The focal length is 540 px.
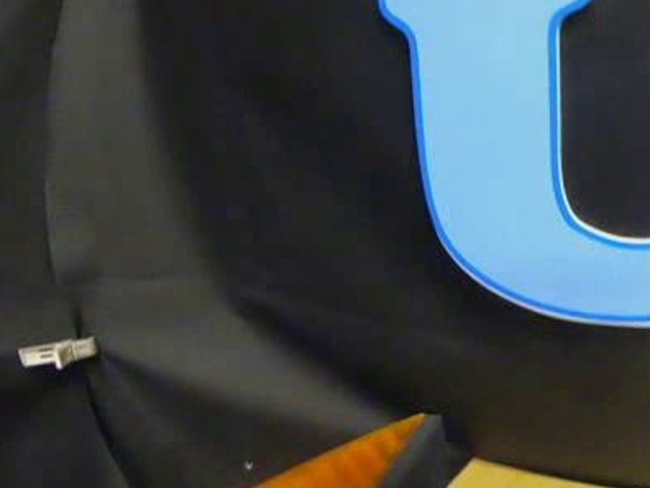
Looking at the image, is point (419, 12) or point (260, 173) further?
point (260, 173)

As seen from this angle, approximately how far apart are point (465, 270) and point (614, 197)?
134mm

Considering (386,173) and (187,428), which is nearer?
(386,173)

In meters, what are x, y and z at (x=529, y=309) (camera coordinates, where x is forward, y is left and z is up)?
(0.384, -0.156, -0.060)

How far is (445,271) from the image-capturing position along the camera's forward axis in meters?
0.416

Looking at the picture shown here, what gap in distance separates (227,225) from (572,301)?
370mm

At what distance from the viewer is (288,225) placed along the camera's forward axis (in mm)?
512

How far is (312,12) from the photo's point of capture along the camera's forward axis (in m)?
0.409

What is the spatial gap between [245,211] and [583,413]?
39.5cm

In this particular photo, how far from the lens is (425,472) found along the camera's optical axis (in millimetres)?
134

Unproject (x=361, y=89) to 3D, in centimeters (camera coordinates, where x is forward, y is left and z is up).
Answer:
(39.7, -2.3, 13.4)

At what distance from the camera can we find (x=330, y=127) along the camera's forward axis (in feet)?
1.413

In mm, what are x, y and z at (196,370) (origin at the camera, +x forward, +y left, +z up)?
(634, 173, -171)

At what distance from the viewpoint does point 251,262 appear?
56.9cm

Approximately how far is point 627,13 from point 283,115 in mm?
304

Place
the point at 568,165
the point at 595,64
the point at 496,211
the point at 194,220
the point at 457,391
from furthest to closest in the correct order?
the point at 194,220, the point at 457,391, the point at 496,211, the point at 568,165, the point at 595,64

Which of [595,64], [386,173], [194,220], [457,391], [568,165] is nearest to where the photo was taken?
[595,64]

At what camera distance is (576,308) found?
344mm

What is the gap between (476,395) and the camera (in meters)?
0.478

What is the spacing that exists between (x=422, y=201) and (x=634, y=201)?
0.531 feet

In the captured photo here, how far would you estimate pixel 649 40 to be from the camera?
9.77 inches

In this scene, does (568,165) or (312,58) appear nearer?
(568,165)

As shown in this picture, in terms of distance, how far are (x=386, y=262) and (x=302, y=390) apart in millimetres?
259
